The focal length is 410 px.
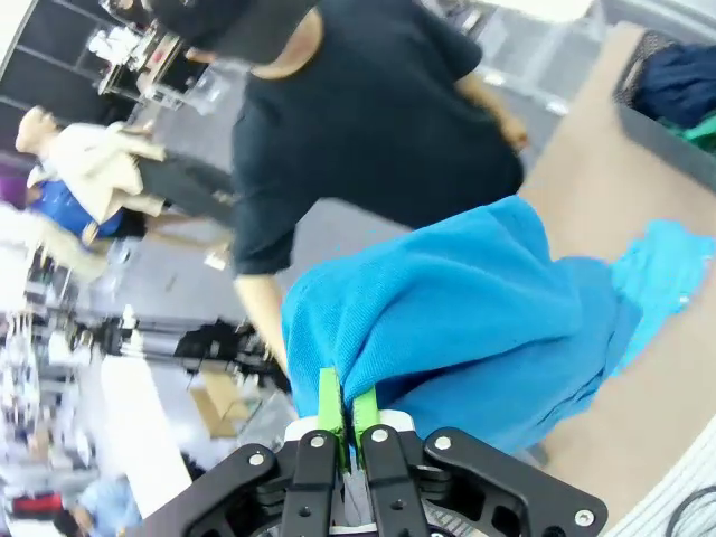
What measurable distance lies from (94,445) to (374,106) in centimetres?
529.7

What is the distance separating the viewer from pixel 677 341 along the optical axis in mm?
549

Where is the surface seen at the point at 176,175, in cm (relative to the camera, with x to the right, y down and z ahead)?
(-107.8, -57.3, 219.8)

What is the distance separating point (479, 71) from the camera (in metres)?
1.791

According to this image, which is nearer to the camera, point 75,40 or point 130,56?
point 130,56

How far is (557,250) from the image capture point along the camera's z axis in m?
0.722

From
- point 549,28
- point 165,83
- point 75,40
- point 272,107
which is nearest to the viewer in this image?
point 272,107

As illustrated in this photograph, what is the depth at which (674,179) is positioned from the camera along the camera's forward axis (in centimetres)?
59.2

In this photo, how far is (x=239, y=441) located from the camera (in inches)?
88.70

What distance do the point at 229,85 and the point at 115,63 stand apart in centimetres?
166.1

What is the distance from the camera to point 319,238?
92.26 inches

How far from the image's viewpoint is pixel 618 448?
1.886ft

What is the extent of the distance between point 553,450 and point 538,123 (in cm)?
154.5

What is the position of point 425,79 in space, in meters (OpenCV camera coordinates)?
(0.123, -0.344, 0.665)

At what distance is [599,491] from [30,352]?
5.965 metres

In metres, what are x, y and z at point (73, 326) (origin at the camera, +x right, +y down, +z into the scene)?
(-0.806, 0.155, 0.942)

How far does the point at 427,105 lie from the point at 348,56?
7.23 inches

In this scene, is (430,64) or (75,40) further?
(75,40)

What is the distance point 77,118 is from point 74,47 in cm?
100.3

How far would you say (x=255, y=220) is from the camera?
703mm

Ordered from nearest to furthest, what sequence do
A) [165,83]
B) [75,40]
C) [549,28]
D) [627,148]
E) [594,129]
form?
[627,148] < [594,129] < [549,28] < [165,83] < [75,40]

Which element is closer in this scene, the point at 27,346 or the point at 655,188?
the point at 655,188

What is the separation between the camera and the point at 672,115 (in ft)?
1.577
